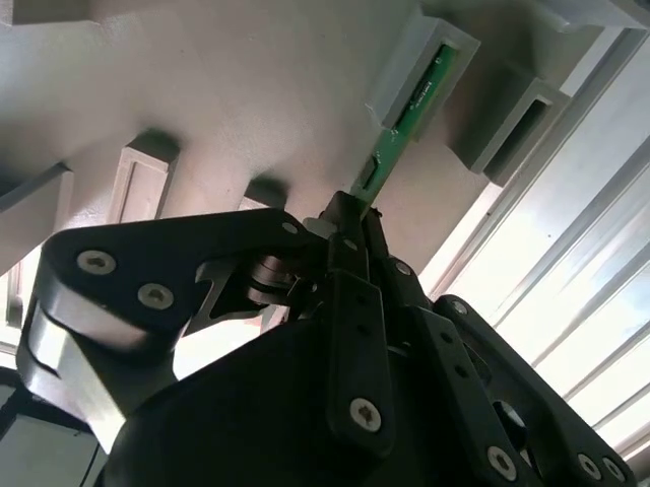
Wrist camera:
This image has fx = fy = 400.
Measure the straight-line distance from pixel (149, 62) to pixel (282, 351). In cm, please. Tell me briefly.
Best guess: 11.9 centimeters.
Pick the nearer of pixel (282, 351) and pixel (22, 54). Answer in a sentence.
That would be pixel (282, 351).
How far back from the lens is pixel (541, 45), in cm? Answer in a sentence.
Its depth is about 14.0 centimeters.
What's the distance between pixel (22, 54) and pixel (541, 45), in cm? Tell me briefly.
About 18.4 centimeters.
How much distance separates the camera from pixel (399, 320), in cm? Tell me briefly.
10.7 centimeters or so.
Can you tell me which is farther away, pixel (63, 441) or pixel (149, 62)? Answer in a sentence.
Pixel (63, 441) is further away.
